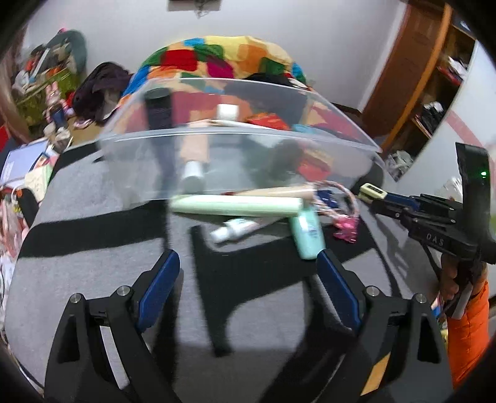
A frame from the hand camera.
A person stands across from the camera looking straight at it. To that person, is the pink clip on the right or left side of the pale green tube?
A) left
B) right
A
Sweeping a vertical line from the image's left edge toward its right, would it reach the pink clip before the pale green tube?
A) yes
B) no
B
